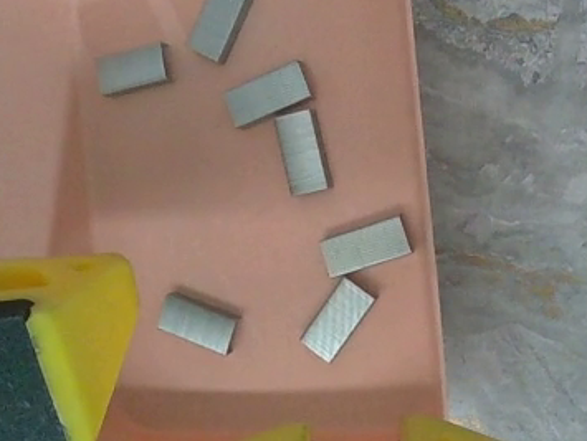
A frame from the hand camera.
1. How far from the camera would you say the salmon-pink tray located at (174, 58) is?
219 millimetres.
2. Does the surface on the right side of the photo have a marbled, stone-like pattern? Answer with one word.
Yes
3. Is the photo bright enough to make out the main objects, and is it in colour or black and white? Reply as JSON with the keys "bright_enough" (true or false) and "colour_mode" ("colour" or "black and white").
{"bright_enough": true, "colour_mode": "colour"}
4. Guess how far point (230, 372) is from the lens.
220 millimetres.
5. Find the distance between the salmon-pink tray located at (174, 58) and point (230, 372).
107 millimetres.
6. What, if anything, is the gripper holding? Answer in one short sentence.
The gripper does not appear to be holding anything.
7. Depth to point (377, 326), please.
203 millimetres.
